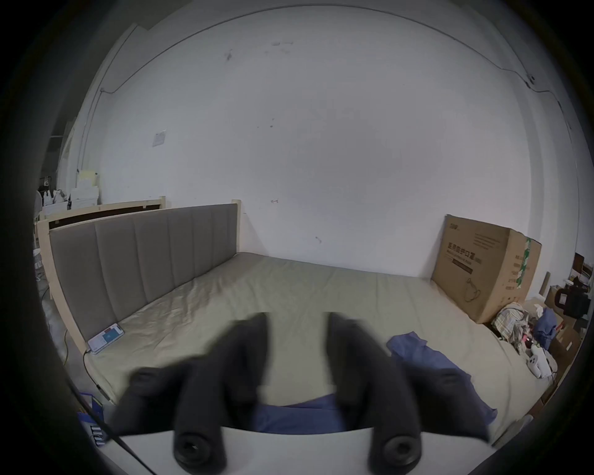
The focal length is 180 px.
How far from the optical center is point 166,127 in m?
0.872

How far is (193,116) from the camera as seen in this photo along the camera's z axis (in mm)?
882

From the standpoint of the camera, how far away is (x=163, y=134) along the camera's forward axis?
880mm

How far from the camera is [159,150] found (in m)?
0.907

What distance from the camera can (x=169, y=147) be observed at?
3.010 ft

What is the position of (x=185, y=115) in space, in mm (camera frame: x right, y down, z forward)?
(-786, -867, 873)

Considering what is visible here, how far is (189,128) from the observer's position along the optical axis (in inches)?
35.64

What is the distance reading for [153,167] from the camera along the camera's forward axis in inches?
36.63

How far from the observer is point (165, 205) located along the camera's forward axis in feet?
3.326

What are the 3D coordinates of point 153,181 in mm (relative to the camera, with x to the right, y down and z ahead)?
(-1045, -416, 955)

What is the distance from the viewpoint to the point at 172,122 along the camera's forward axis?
87.2 cm
